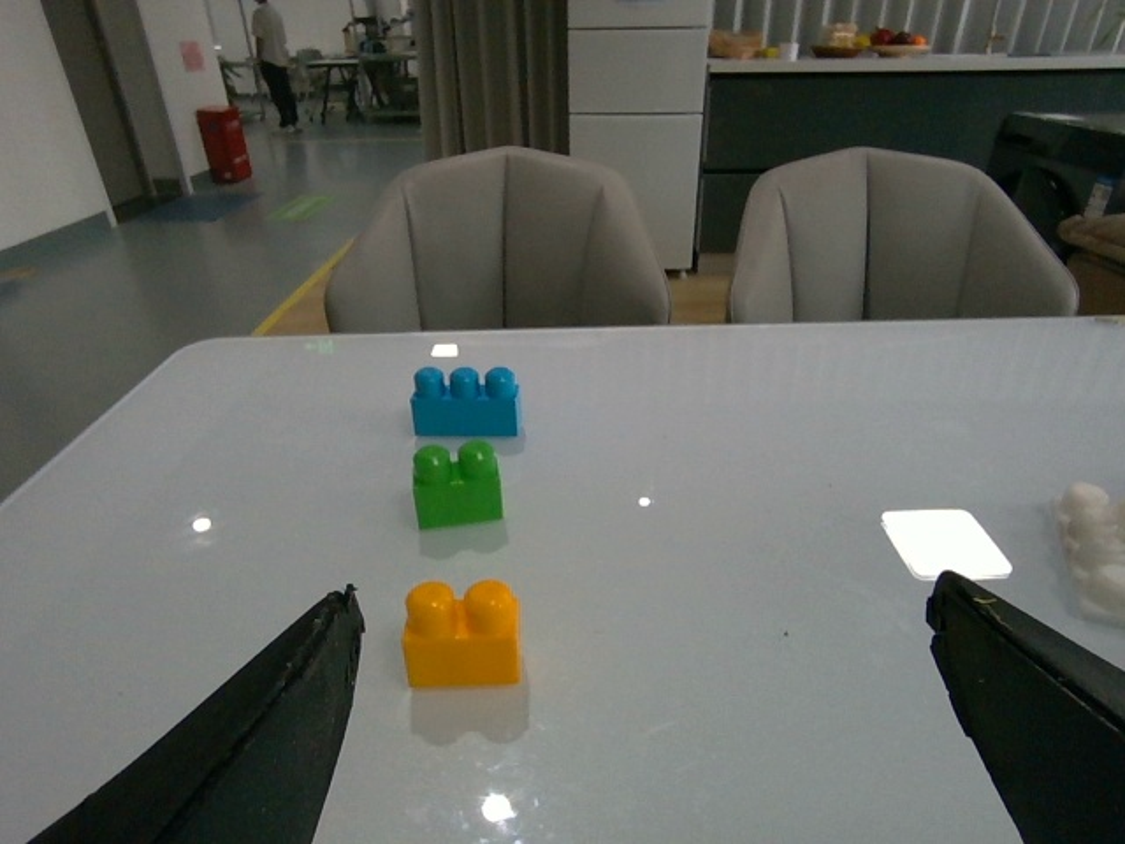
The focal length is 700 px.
how wide the yellow block is? Give it in inches. 2.5
